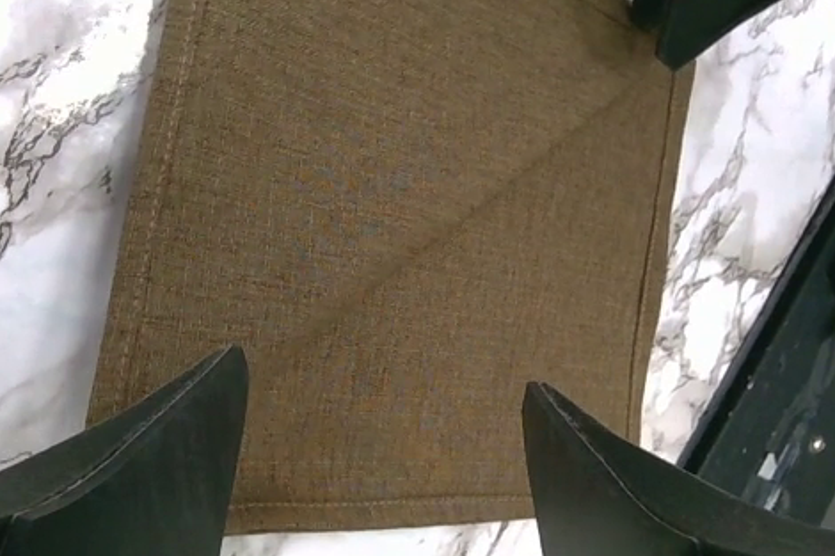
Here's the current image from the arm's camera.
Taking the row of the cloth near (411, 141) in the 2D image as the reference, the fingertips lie below it.
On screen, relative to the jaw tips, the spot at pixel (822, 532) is lower.
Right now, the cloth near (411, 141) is 13.5 centimeters from the gripper tips.
